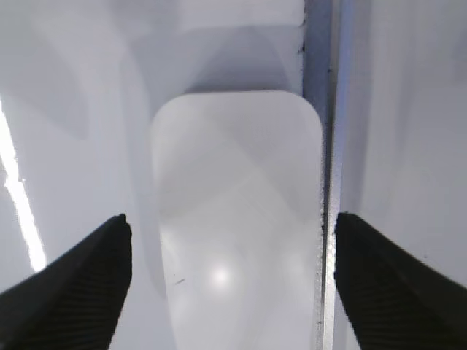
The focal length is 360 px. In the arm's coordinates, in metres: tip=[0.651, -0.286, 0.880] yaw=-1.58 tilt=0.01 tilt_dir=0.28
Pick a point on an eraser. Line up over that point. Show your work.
Eraser: pixel (234, 145)
Spot straight below the gripper: (230, 198)
Offset right in the picture ≈ 0.002 m
Offset up in the picture ≈ 0.024 m
Picture right, in the arm's axes = (cos(yaw), sin(yaw)) = (cos(-1.58), sin(-1.58)) = (-0.009, -1.000)
Picture up, in the arm's axes = (-sin(yaw), cos(yaw)) = (1.000, -0.009)
Move = offset right × picture right + offset up × picture up = 0.002 × (-0.009, -1.000) + 0.024 × (1.000, -0.009) = (0.024, -0.002) m
Target = tip + move = (0.651, -0.286) + (0.024, -0.002) = (0.675, -0.288) m
Length of the move = √(0.024² + (-0.002)²) = 0.024 m
Lined up to begin with (within 0.02 m)? 0.024 ≥ 0.02, so no
